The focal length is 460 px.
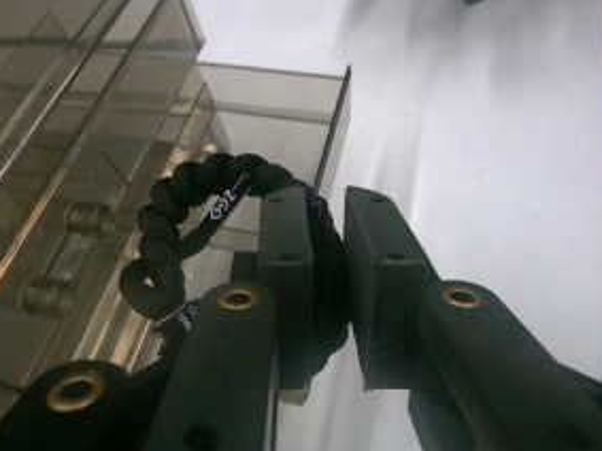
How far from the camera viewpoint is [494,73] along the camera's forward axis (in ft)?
0.864

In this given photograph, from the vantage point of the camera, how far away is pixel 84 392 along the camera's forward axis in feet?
0.197

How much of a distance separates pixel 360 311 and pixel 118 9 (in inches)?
5.37

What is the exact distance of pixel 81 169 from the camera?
0.138 metres

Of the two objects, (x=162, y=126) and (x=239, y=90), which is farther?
(x=239, y=90)

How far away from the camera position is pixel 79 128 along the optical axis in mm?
137

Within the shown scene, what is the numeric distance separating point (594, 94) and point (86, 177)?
24.9cm

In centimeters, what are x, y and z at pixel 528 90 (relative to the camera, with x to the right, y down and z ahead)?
(12.3, -7.3, 25.2)

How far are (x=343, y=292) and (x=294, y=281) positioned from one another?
0.081ft

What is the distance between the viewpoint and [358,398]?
0.177 m

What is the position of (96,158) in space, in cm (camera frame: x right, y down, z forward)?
(-6.4, -2.1, 14.3)

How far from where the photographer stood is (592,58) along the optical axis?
0.848 ft

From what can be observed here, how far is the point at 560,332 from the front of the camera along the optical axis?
0.592 ft

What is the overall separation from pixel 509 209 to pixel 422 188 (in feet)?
0.133

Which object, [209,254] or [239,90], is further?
[209,254]

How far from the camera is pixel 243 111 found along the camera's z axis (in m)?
0.210

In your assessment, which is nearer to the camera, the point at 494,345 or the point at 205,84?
the point at 494,345

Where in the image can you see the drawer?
(269, 118)
